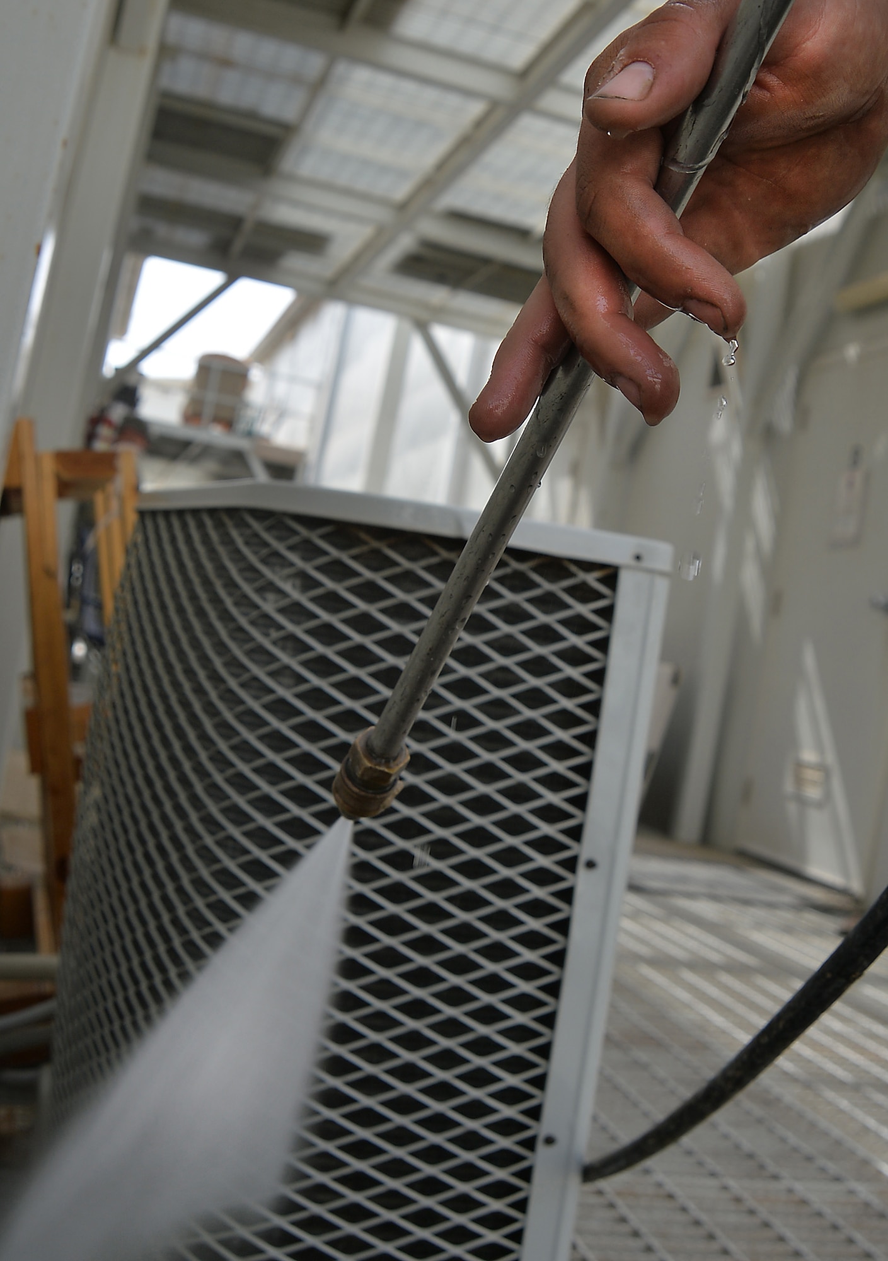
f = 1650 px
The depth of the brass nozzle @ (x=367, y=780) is 729 mm.
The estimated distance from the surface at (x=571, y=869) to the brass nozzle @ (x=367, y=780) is 131 mm.
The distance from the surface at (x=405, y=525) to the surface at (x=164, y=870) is 208 mm.
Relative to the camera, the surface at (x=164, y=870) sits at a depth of 815 mm.
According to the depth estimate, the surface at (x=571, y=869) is 804 mm from the camera.
